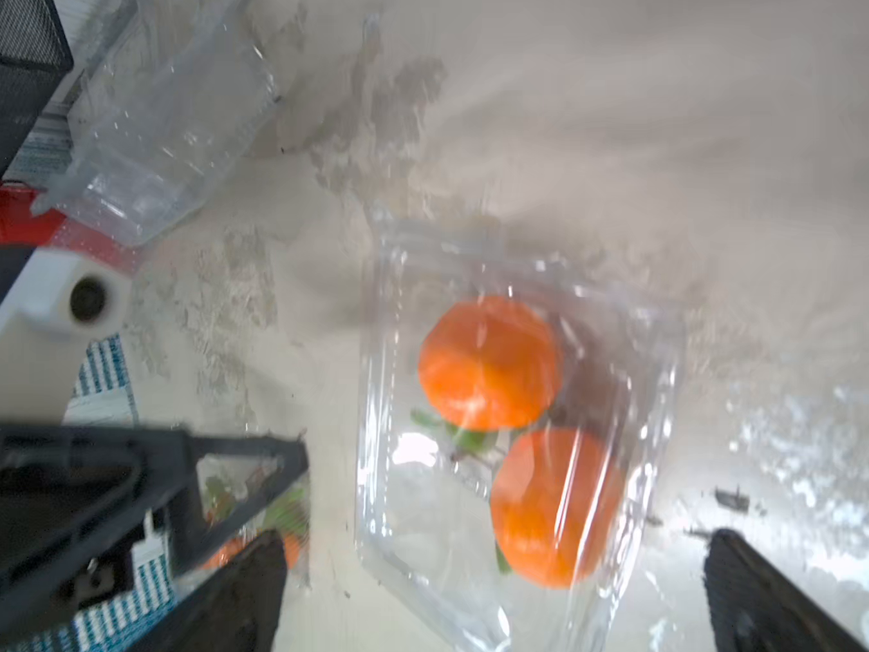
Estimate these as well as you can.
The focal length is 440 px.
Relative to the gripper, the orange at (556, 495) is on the right.
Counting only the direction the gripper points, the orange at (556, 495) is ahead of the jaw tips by 80 mm.
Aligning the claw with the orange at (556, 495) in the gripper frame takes 27 mm right and 69 mm down.
